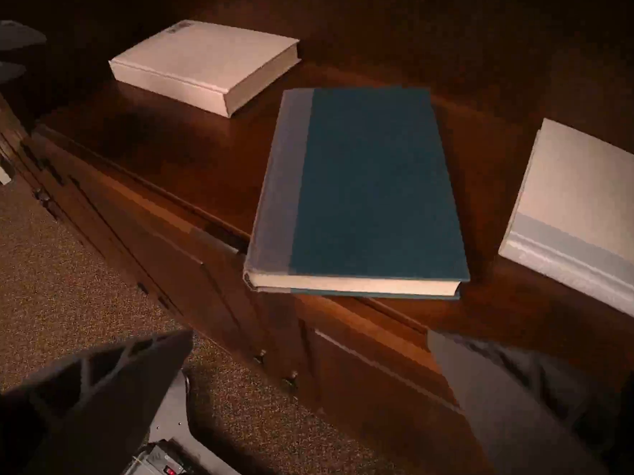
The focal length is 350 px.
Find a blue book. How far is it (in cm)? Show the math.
Location: (355, 217)
Endpoints: (262, 189), (452, 193)
Apparent size = sqrt((452 - 262)^2 + (193 - 189)^2) = 190 px
Actual size ≈ 15.8 cm
Depth = focal length * actual size / apparent size = 350 * 15.8 / 190 = 29.1 cm
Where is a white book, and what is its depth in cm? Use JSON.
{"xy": [212, 66], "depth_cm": 42.8}
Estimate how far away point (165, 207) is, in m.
0.35
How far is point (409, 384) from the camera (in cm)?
30.0
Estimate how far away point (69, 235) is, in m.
1.34
